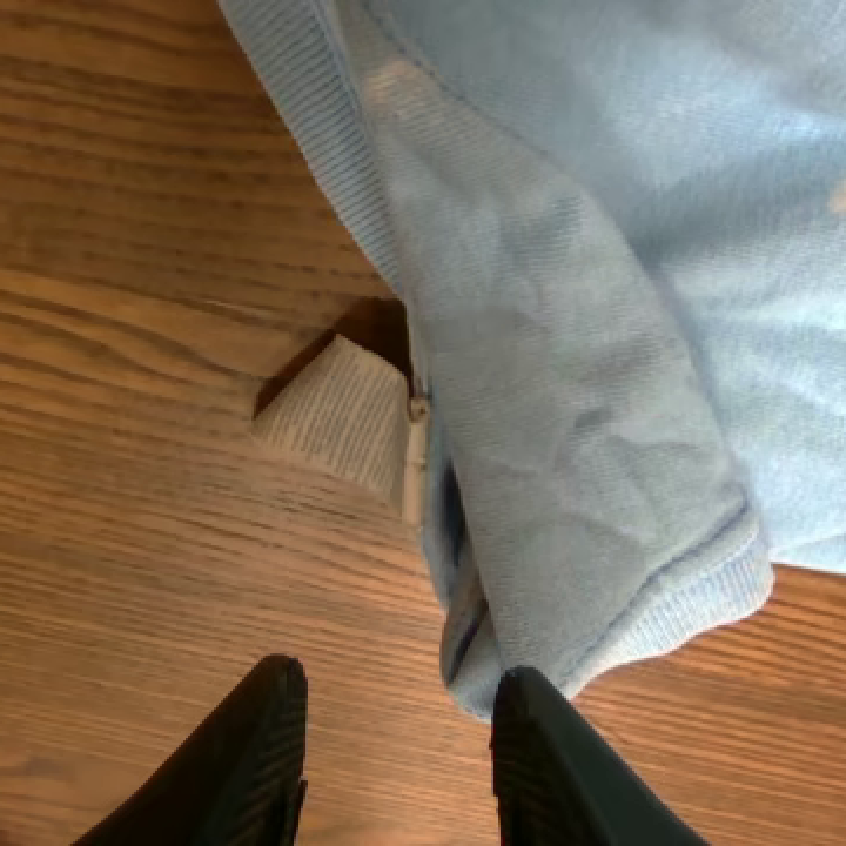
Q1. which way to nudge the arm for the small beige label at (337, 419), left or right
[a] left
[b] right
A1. [a]

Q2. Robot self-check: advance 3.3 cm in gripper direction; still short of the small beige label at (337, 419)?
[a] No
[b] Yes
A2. [b]

